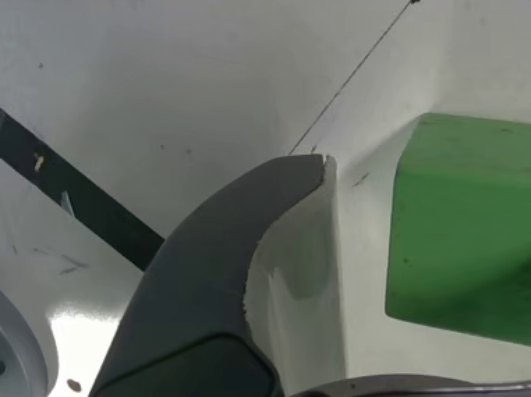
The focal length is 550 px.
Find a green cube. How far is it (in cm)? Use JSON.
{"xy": [496, 198], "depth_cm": 10.5}
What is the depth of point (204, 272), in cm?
8.3
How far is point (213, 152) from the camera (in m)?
0.17
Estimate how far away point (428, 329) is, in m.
0.18
